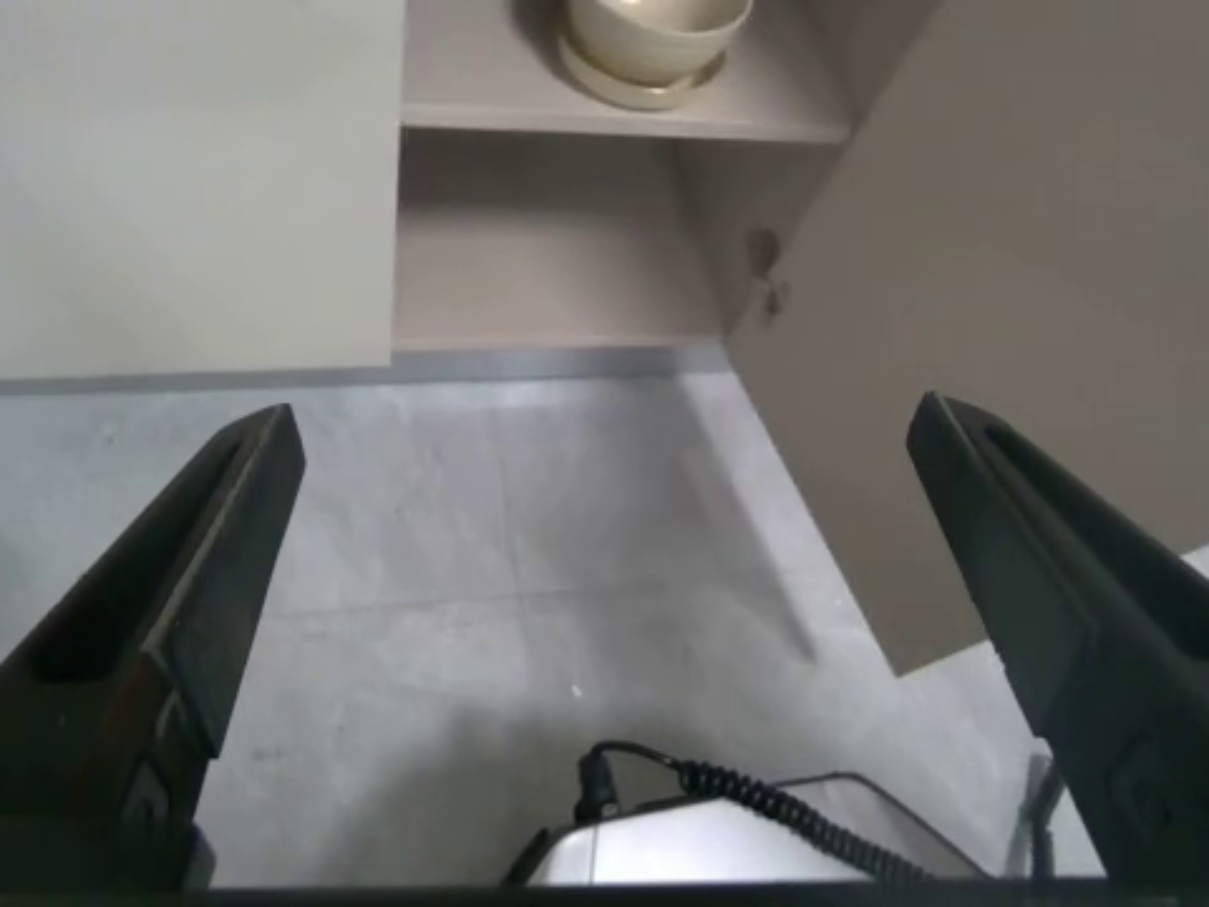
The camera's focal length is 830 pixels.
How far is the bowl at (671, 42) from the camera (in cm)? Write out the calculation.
True size ≈ 11.6 cm
Edge pixels: (578, 42), (729, 42)
Apparent size = 729 − 578 = 151 px
Depth = focal length × true size ÷ apparent size = 830 × 11.6 ÷ 151 = 63.8 cm
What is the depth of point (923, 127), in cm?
61.8
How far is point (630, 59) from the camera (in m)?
0.61
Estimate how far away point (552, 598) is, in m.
0.86
